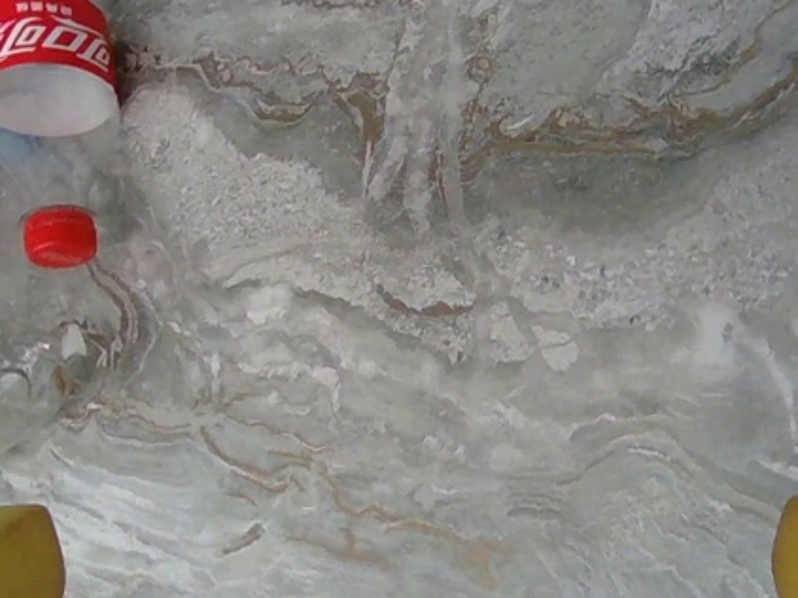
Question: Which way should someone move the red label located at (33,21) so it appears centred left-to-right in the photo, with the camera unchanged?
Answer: Right

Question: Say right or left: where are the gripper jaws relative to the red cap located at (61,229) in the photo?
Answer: Right

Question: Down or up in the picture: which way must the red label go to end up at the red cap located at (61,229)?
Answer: Down

